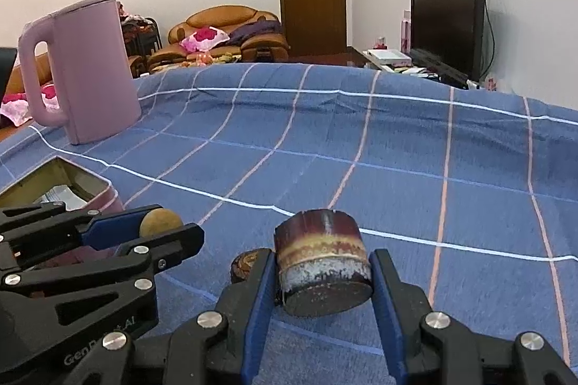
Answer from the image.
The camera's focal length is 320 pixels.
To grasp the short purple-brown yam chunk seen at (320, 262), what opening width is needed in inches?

1.3

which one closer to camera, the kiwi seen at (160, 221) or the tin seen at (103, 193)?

kiwi

